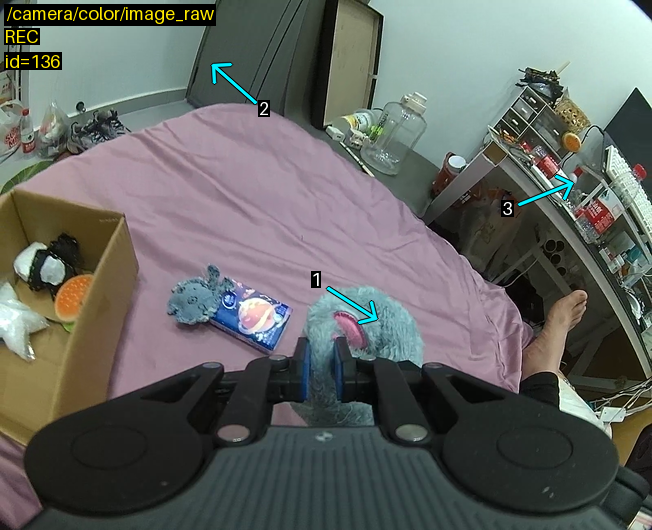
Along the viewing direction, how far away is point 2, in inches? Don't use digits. Forty-seven inches.
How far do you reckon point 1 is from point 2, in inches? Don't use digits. Sixty-three inches.
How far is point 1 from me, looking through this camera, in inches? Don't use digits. Six inches.
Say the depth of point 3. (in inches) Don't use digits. Twenty-two inches.
